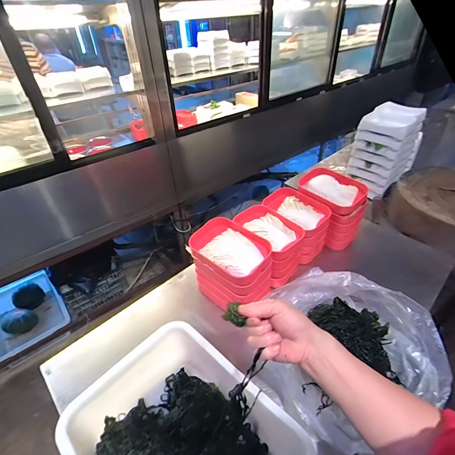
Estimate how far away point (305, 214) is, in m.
0.753
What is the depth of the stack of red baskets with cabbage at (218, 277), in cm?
67.4
